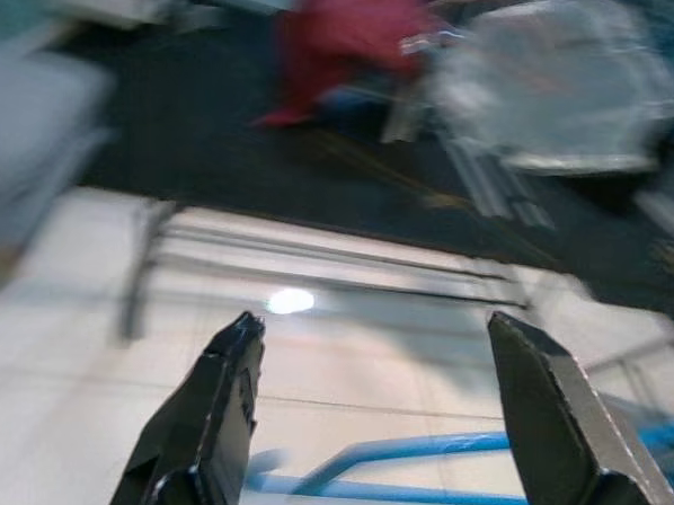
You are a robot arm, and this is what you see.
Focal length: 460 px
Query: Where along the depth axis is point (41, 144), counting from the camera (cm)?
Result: Around 82.6 cm.
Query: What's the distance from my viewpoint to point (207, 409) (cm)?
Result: It's 7.5 cm away.
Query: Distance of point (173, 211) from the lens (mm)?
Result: That's 1071 mm.
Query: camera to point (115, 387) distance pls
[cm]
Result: Depth: 81.7 cm.
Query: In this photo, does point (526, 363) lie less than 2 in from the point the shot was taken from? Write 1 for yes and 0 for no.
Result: 0
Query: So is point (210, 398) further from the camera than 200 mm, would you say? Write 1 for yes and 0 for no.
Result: 0
